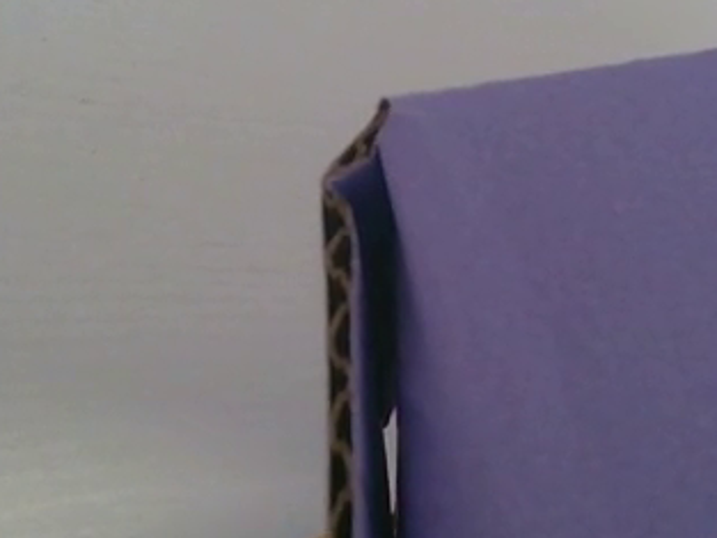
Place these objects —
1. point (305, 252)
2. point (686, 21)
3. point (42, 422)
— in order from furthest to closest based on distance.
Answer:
point (686, 21)
point (305, 252)
point (42, 422)

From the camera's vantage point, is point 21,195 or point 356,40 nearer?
point 21,195

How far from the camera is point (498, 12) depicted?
245mm

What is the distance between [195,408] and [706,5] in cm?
21.0

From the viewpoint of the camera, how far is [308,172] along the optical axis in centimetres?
20.9

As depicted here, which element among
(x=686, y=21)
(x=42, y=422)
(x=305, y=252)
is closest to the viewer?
(x=42, y=422)

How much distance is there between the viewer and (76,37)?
0.623ft

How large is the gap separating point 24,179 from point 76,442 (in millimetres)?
53

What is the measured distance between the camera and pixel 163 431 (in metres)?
0.185

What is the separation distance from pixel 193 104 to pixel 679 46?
0.160 m

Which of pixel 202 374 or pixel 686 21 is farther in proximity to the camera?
pixel 686 21

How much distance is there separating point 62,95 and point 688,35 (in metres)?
0.193

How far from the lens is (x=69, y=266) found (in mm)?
182

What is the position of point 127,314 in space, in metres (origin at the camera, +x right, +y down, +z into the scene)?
(-0.047, 0.009, 0.185)

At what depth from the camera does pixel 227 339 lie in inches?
7.65

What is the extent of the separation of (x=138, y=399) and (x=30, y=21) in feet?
0.266

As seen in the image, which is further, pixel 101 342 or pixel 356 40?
pixel 356 40

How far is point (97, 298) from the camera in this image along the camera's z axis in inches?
7.21

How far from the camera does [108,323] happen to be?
183 mm

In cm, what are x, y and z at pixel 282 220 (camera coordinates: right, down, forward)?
(-1.7, -1.1, 20.5)

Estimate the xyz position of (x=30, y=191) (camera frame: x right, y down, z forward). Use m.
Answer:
(-0.065, -0.016, 0.181)

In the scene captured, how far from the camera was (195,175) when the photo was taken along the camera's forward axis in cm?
19.7
